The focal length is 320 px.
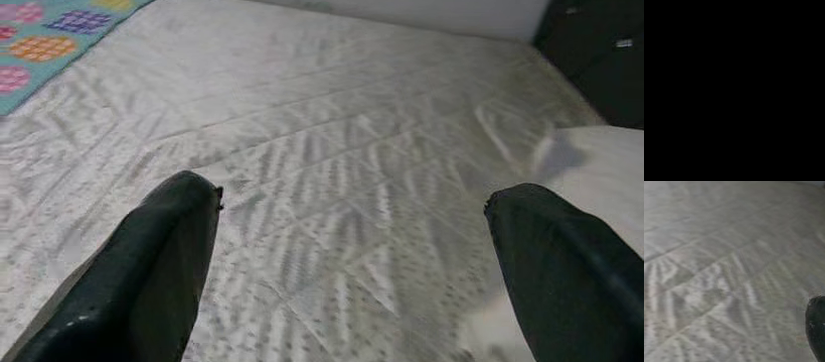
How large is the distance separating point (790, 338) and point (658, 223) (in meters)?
0.47

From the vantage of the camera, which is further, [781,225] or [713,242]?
[781,225]

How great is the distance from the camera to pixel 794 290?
798 millimetres

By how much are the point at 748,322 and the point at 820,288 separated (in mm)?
285

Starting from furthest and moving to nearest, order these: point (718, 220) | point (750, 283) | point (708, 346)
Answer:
point (718, 220) > point (750, 283) > point (708, 346)

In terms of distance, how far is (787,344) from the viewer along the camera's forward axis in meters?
0.62

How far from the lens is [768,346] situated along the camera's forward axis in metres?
0.60

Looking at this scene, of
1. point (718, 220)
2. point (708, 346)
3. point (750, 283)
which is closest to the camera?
point (708, 346)

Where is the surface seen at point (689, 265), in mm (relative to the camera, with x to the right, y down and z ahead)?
(-107, -14, 739)

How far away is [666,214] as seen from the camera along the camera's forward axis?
920 mm

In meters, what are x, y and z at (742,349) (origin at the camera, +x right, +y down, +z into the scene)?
(0.013, 0.143, 0.570)

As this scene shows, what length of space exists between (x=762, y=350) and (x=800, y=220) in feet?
2.44

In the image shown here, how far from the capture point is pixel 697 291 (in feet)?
2.19

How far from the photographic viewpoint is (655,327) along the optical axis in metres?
0.55

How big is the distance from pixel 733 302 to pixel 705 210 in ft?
1.48

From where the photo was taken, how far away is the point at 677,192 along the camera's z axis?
108.4 centimetres

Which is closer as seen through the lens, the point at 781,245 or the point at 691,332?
the point at 691,332

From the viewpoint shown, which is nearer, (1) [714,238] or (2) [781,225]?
(1) [714,238]

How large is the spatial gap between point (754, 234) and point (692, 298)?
415mm

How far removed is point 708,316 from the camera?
0.61 m

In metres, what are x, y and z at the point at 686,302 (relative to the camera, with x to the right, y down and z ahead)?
(-0.097, 0.064, 0.628)

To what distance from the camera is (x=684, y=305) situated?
61.8 cm

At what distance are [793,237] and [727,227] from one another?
235mm
